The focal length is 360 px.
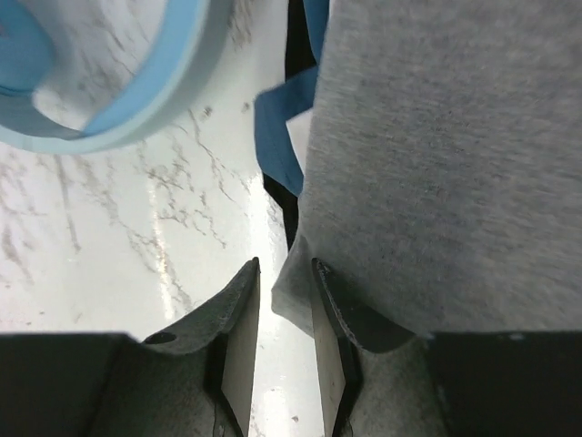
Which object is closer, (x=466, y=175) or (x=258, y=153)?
(x=466, y=175)

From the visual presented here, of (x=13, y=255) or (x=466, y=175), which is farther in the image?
(x=13, y=255)

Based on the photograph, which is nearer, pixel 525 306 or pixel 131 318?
pixel 525 306

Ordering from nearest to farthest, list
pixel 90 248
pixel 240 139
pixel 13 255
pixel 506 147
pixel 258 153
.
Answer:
pixel 506 147 < pixel 258 153 < pixel 240 139 < pixel 90 248 < pixel 13 255

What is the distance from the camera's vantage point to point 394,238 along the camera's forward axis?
0.126 m

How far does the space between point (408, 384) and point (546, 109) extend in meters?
0.100

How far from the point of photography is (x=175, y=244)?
9.79 inches

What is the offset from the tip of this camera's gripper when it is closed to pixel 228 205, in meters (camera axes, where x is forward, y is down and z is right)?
(0.080, -0.030, -0.037)

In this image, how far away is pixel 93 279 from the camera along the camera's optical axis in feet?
0.917

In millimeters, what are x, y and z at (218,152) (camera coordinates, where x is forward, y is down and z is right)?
(222, -42, -44)

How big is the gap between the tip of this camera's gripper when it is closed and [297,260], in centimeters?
0.7

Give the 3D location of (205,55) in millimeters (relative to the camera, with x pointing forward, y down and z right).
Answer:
(181, -84, -43)

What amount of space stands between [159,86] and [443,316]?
0.159 m

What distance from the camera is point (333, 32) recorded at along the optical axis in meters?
0.123

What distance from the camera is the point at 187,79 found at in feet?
0.587

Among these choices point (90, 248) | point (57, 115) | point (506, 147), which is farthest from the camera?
point (90, 248)

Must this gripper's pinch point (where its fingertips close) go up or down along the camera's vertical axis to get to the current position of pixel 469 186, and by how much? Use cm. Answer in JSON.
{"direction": "up", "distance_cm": 3.1}

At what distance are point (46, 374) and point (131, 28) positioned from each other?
0.779 feet

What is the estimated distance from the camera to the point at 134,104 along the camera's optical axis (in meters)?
0.175

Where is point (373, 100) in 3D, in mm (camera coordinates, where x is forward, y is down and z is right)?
(121, -41, 29)

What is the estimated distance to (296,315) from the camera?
0.166 metres

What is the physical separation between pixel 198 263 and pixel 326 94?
0.161 meters

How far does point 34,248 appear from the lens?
28.8cm

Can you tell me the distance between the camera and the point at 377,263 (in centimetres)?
13.1

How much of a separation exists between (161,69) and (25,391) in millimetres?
168

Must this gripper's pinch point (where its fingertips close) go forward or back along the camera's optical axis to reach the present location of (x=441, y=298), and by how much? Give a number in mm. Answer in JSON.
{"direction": "back", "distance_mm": 27}
